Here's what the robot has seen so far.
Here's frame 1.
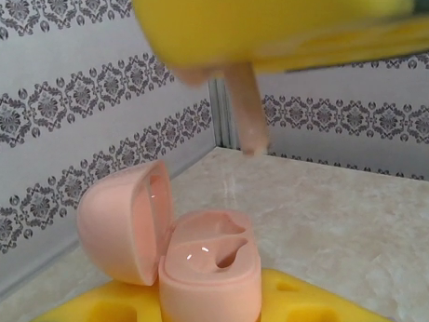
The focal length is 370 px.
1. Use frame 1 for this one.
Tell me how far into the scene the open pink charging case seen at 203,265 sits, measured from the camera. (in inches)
Approximately 2.8 in.
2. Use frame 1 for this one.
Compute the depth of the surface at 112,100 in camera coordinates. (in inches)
Approximately 24.0 in.
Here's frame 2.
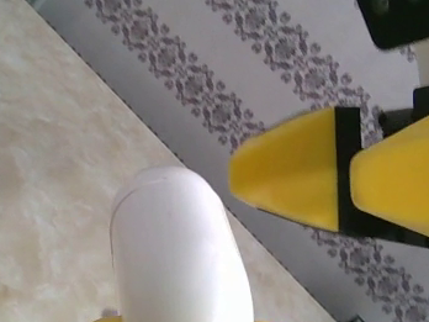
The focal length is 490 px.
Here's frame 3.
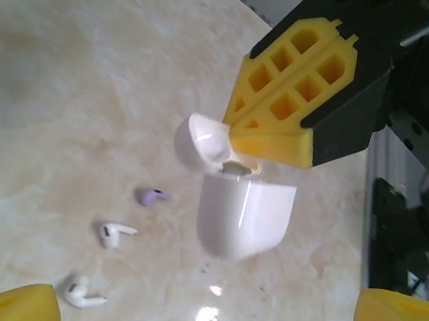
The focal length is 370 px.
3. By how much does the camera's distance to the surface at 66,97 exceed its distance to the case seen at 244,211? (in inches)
About 9.0 in.
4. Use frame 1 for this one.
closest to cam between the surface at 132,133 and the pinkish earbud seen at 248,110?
The pinkish earbud seen at 248,110, it seems.
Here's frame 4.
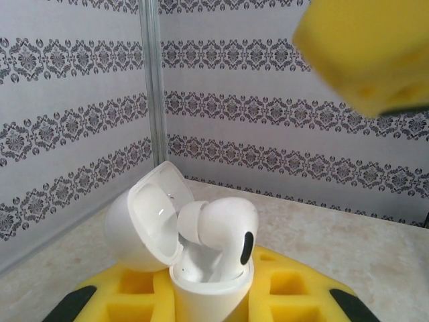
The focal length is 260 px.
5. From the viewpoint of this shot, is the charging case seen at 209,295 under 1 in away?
No
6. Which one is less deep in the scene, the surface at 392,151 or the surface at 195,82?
Pretty sure it's the surface at 392,151.
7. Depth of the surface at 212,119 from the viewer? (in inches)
29.4 in from the camera.
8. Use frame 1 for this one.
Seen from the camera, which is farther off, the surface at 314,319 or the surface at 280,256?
The surface at 280,256, it's more distant.
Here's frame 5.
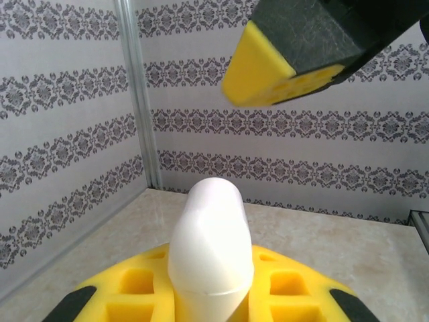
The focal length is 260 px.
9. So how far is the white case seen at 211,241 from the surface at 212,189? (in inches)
I get 0.9 in.
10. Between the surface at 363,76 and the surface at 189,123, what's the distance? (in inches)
They're about 17.7 in apart.
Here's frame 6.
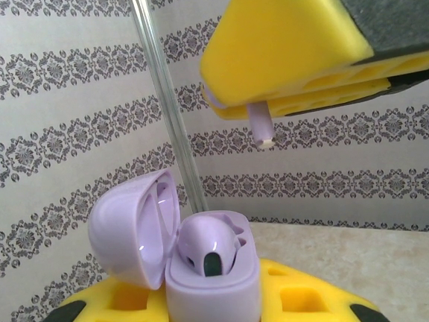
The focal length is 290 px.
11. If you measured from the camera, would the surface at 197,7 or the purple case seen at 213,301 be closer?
The purple case seen at 213,301 sits closer.
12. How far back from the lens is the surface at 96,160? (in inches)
Estimated at 25.2 in.
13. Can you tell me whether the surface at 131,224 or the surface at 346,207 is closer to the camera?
The surface at 131,224, by the look of it.
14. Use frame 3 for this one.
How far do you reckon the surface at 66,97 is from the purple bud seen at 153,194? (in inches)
Estimated: 4.9 in.
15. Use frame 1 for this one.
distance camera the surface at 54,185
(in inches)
That's 21.4 in.
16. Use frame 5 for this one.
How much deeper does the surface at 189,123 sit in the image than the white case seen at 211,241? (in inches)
The gap is 28.2 in.
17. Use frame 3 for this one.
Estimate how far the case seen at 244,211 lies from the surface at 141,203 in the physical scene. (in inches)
Around 9.3 in, point to point.
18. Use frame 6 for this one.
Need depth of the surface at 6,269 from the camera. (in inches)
I'd say 18.9 in.
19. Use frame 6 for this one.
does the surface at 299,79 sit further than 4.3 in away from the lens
No
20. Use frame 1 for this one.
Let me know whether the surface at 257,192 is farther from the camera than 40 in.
No
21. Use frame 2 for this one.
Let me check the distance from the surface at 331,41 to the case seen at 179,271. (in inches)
The distance is about 25.2 in.
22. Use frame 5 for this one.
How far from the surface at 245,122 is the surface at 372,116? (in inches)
That's roughly 11.5 in.
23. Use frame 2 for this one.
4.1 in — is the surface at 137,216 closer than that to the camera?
Yes
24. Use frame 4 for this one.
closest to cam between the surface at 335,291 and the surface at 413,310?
The surface at 335,291 is closest.
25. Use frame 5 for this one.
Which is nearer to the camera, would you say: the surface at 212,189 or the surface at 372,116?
The surface at 212,189, I think.
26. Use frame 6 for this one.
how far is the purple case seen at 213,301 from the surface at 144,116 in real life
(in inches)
About 29.2 in apart.
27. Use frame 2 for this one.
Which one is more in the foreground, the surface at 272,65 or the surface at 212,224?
The nearer one is the surface at 212,224.
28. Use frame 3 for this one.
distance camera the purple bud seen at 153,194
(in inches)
Roughly 13.4 in from the viewpoint.
